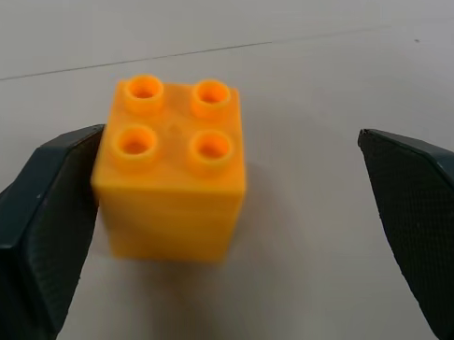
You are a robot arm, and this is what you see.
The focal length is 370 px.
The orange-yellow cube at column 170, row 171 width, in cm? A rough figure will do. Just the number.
3
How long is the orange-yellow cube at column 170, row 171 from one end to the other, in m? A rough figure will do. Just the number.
0.05
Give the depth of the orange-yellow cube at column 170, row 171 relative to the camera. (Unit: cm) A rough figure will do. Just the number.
8
